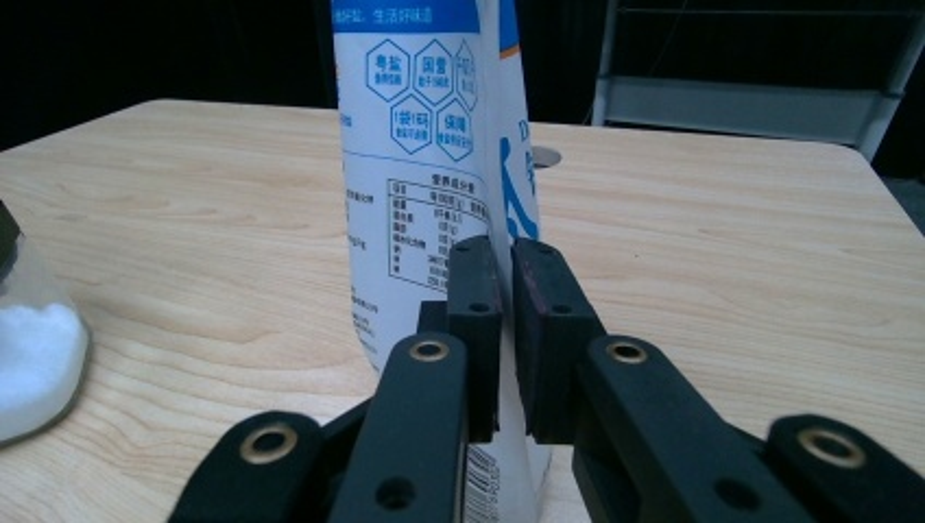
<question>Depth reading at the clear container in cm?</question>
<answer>21.1</answer>
